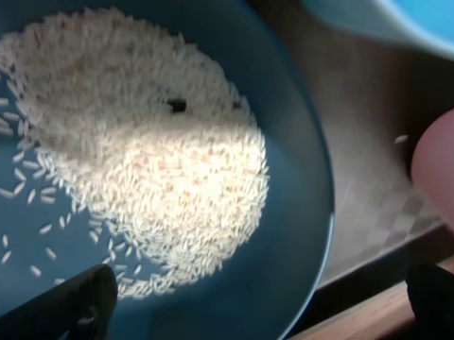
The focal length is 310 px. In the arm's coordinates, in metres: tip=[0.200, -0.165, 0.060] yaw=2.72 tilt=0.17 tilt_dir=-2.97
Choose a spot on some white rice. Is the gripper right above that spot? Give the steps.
White rice: pixel (163, 169)
Going straight down, the gripper lands at: (244, 196)
Offset right in the image ≈ -0.038 m
Offset up in the image ≈ 0.015 m
Image right, in the arm's axes = (cos(yaw), sin(yaw)) = (cos(2.72), sin(2.72)) = (-0.912, 0.409)
Image up, in the arm's axes = (-sin(yaw), cos(yaw)) = (-0.409, -0.912)
Move = offset right · image right + offset up · image up = -0.038 · (-0.912, 0.409) + 0.015 · (-0.409, -0.912) = (0.029, -0.029) m
New position = tip + move = (0.200, -0.165) + (0.029, -0.029) = (0.229, -0.194) m
Distance to move = √(0.029² + (-0.029)²) = 0.041 m
Lined up (within 0.02 m)? 0.041 ≥ 0.02, so no
